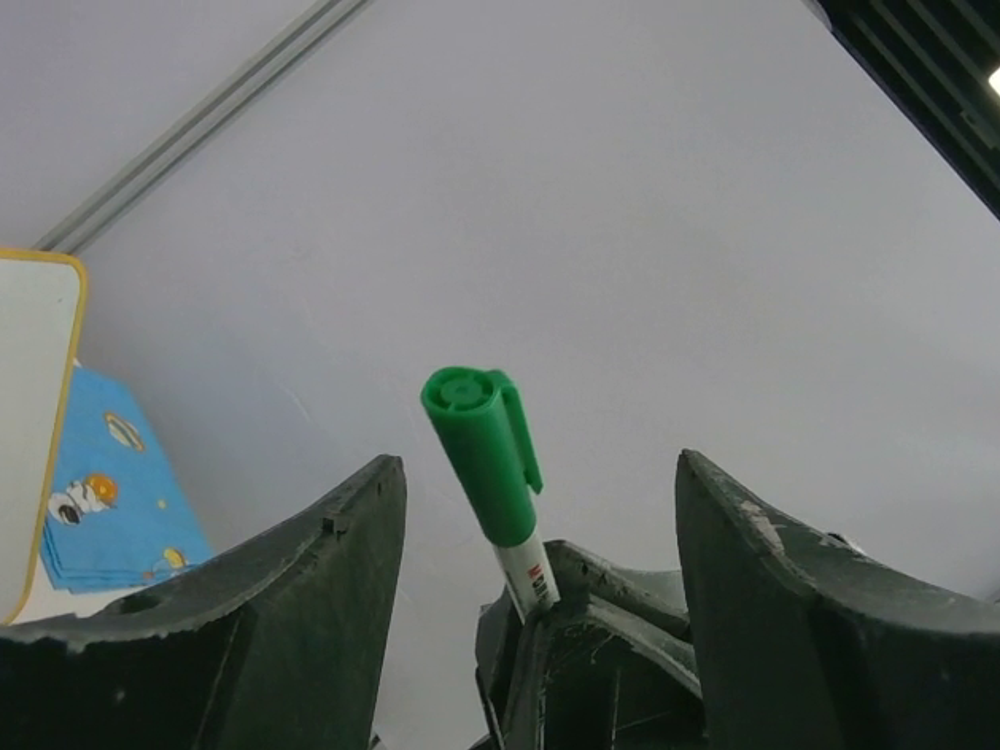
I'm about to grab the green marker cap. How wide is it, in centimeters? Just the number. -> 1.3
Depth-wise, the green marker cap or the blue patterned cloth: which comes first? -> green marker cap
